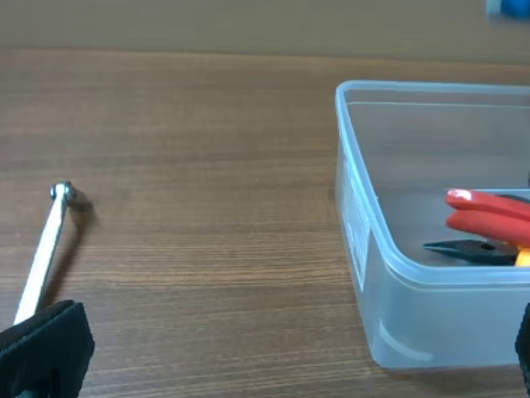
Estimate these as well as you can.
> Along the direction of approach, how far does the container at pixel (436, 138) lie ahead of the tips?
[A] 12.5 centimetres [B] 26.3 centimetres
[B] 26.3 centimetres
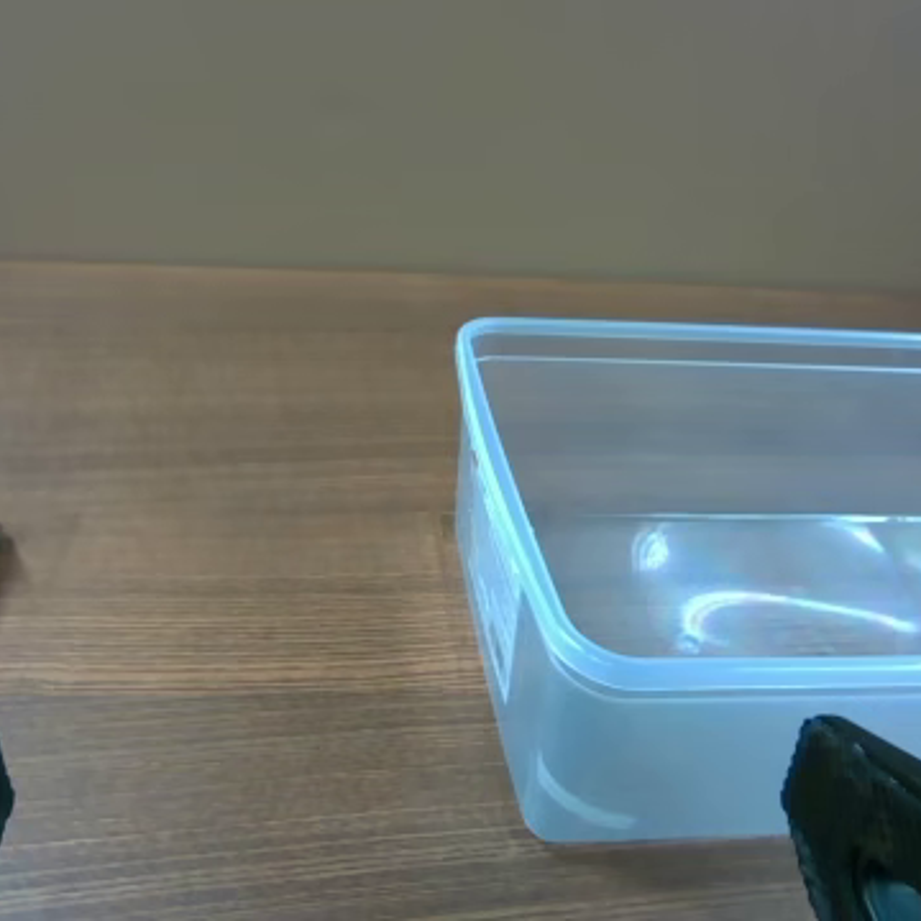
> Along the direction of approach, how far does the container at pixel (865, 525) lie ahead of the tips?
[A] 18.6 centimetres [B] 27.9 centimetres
[B] 27.9 centimetres
